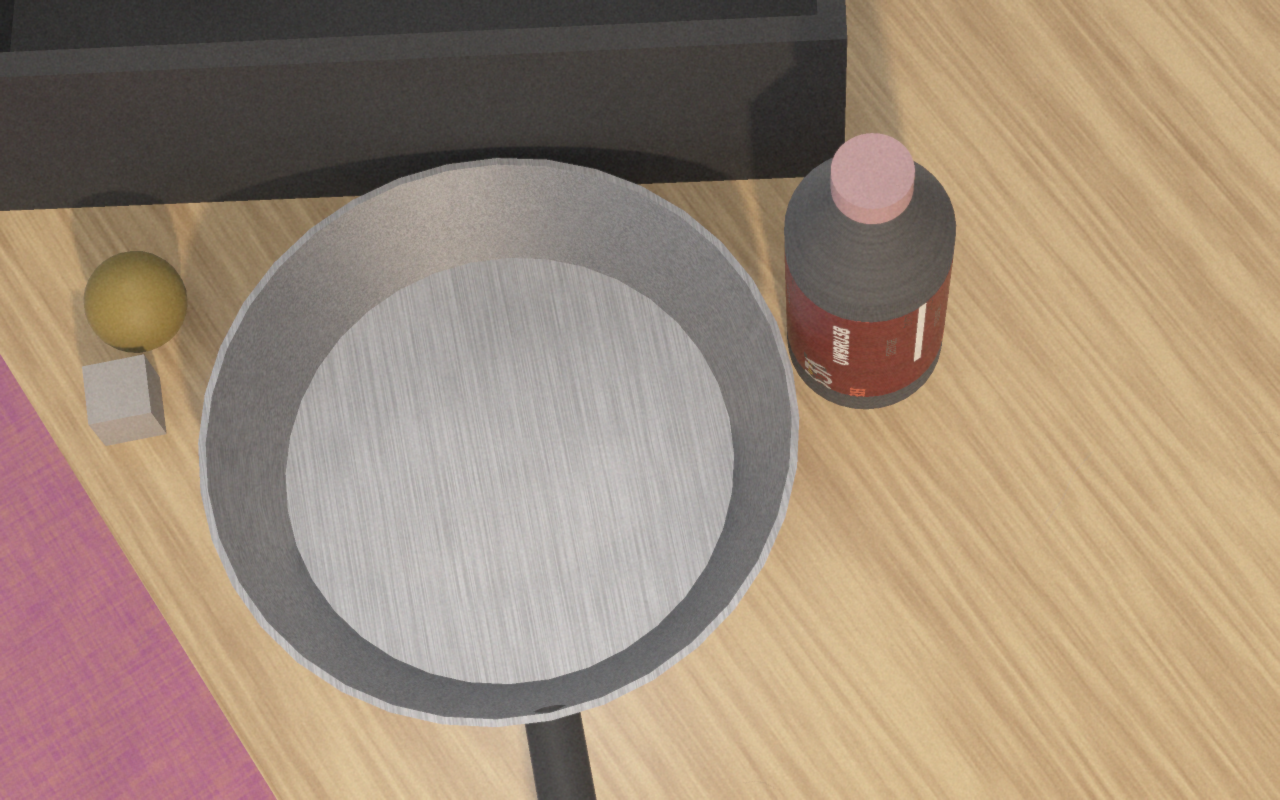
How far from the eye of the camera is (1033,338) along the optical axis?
1.02 m

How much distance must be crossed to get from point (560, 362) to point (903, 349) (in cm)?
15.2

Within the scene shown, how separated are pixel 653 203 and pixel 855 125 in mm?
110

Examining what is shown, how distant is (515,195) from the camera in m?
1.03

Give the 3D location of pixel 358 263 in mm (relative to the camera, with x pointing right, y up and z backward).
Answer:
(-118, 57, -1029)

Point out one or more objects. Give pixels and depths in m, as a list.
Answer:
- cube (124, 400): 1.012 m
- pan (499, 448): 1.017 m

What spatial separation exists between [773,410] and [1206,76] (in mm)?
251

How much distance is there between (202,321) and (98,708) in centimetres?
83.9

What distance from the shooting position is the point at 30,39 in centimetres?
110.2

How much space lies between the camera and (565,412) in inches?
40.19

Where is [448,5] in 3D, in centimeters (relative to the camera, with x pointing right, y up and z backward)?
(-8.5, 17.5, -109.4)

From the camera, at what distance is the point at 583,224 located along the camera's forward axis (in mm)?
1030

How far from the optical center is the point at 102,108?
3.239 ft

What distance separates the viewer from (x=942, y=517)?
39.30 inches

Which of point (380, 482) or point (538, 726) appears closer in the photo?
point (538, 726)

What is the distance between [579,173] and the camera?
3.326 feet

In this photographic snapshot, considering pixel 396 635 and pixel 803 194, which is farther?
pixel 396 635
